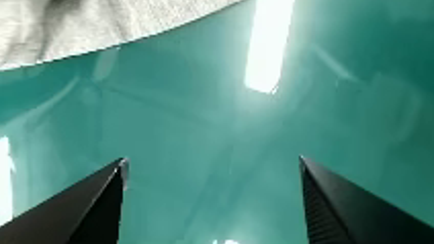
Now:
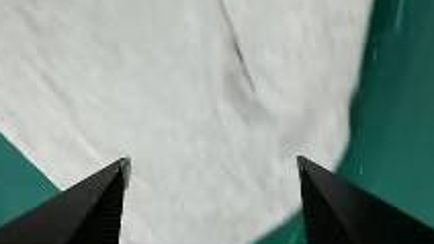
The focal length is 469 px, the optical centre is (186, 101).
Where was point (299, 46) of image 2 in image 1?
out of view
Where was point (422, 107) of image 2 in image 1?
out of view
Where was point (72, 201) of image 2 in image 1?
on the gripper
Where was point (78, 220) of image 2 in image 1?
on the gripper
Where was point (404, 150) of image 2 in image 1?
out of view
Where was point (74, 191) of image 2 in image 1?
on the gripper
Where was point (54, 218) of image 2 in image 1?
on the gripper
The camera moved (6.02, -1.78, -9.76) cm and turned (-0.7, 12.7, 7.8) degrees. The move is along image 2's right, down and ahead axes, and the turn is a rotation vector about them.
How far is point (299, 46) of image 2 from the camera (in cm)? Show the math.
Same point in image 1: out of view, so can't triangulate
Depth by eye ≈ 27.6 cm
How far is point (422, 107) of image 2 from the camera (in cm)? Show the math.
Same point in image 1: out of view, so can't triangulate
Depth by eye ≈ 27.1 cm
